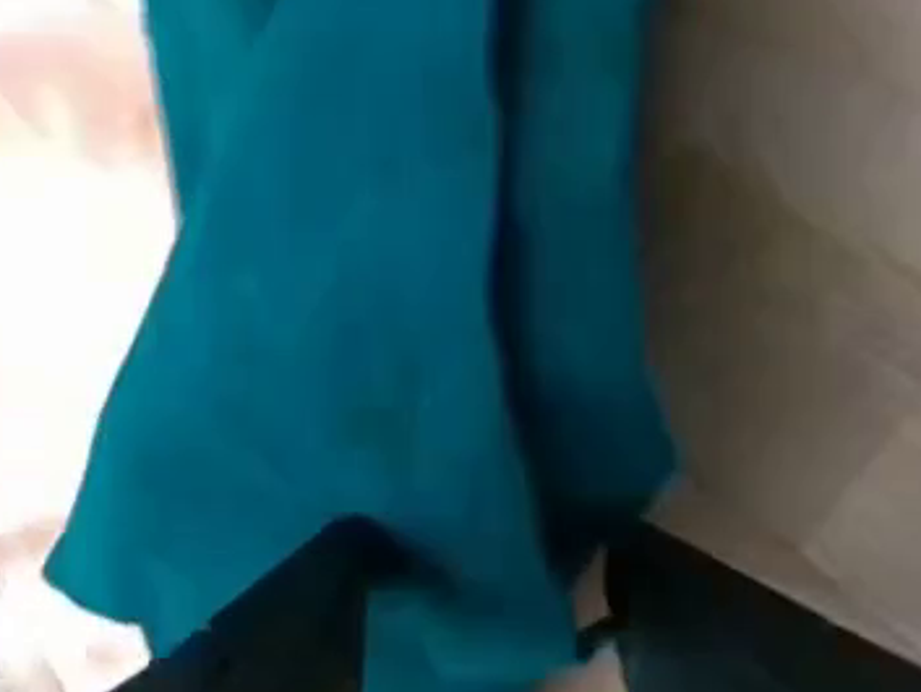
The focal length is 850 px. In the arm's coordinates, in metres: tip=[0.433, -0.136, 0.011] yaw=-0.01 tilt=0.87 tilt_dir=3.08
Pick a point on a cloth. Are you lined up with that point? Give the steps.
Cloth: at (382, 369)
Where the gripper would land if it went straight down: (512, 553)
Offset right in the picture ≈ -0.021 m
Offset up in the picture ≈ 0.021 m
Picture right, in the arm's axes = (cos(yaw), sin(yaw)) = (cos(-0.01), sin(-0.01)) = (1.000, -0.010)
Picture up, in the arm's axes = (-sin(yaw), cos(yaw)) = (0.010, 1.000)
Move = offset right * picture right + offset up * picture up = -0.021 * (1.000, -0.010) + 0.021 * (0.010, 1.000) = (-0.021, 0.021) m
Goal = tip + move = (0.433, -0.136) + (-0.021, 0.021) = (0.412, -0.115) m
Length of the move = sqrt((-0.021)^2 + 0.021^2) = 0.030 m
Lined up (within 0.02 m)? 0.030 >= 0.02, so no
